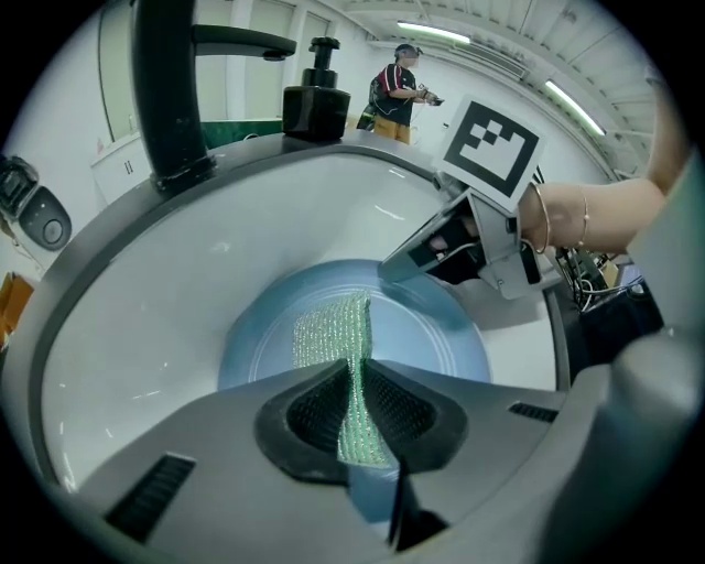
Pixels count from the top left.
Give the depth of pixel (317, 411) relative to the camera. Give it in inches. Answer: 2.7 inches
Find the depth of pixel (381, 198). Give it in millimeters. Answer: 224 millimeters
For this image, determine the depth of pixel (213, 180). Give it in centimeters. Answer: 9.1 centimeters
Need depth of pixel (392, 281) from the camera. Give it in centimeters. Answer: 18.3 centimeters
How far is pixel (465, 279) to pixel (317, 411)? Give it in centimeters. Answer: 19.4 centimeters
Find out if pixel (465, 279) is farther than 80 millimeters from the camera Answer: yes
